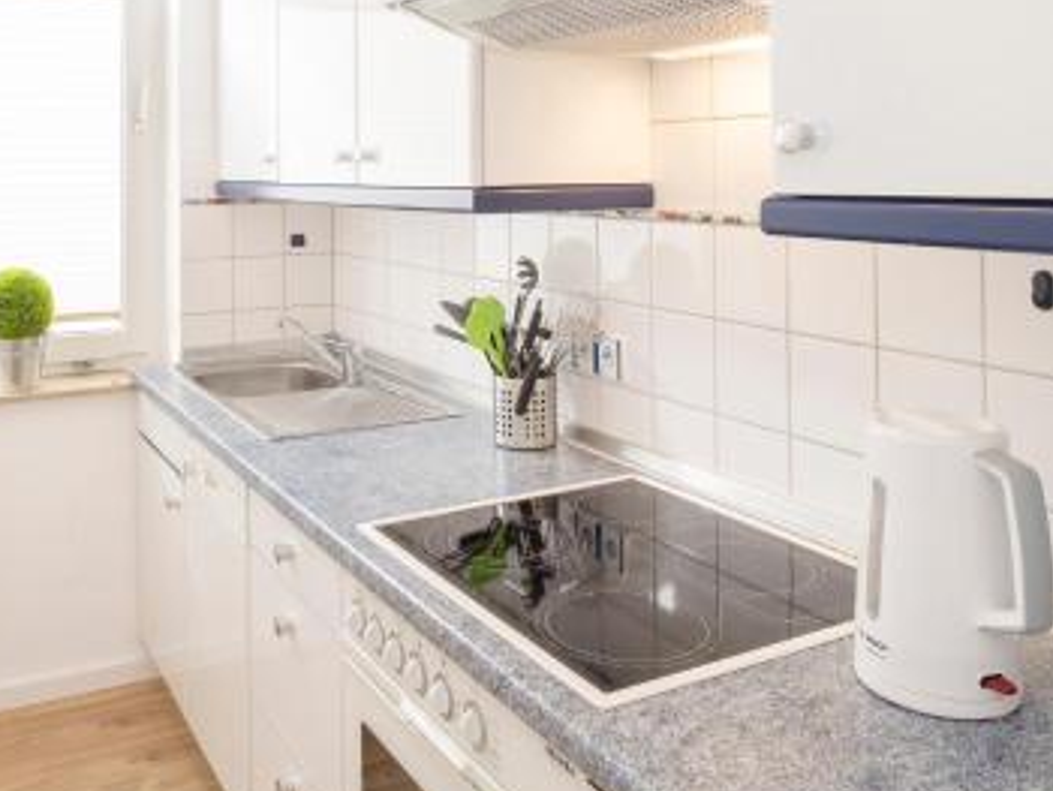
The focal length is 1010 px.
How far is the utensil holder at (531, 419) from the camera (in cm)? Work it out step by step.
Edges: (519, 377), (519, 451)
Actual span: about 13.9 cm
Span in pixels = 451 - 377 = 74 px
Distance = focal length * actual span / span in pixels = 1010 * 13.9 / 74 = 189.7 cm
